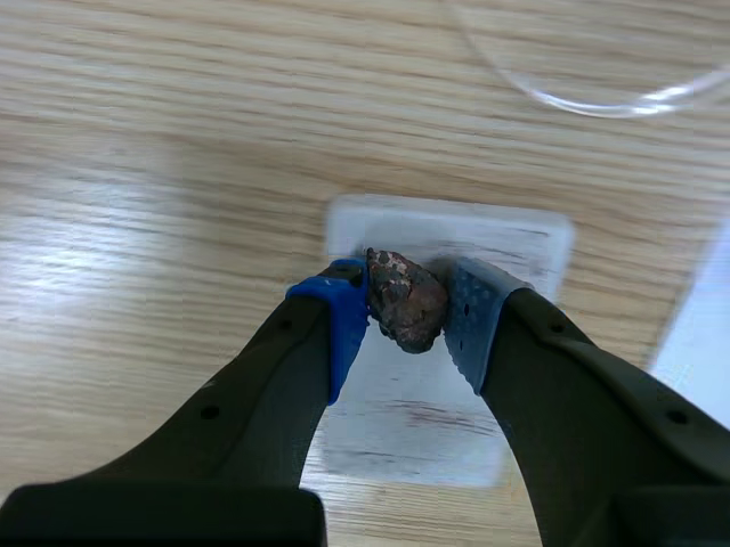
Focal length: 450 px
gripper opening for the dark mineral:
23 mm.
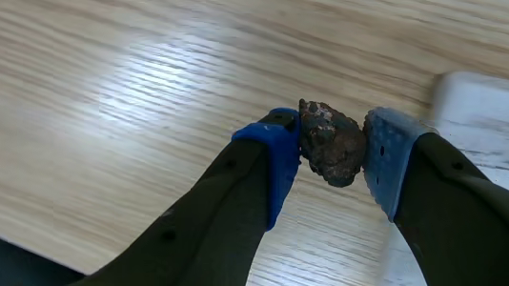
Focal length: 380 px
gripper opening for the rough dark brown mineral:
23 mm.
